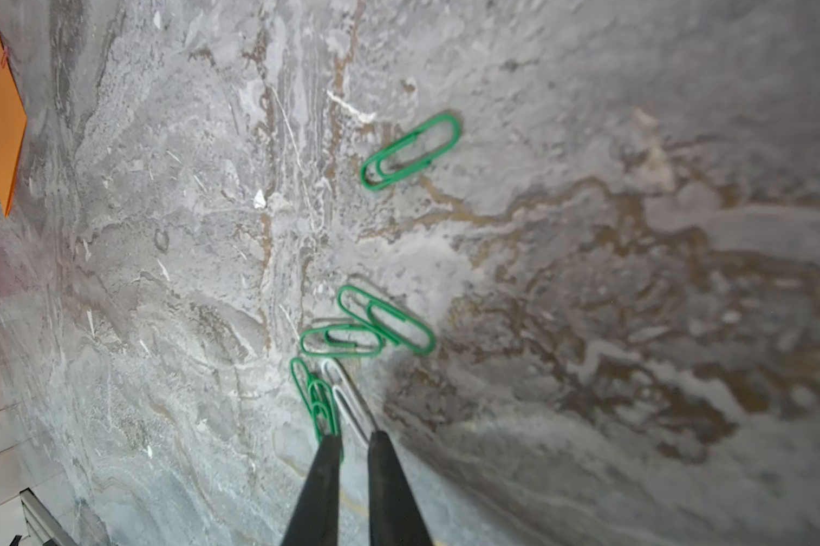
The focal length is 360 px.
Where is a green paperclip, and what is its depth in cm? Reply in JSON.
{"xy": [448, 118], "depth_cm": 8.0}
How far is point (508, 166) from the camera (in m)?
0.074
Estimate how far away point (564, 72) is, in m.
0.066
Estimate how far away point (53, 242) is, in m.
0.281
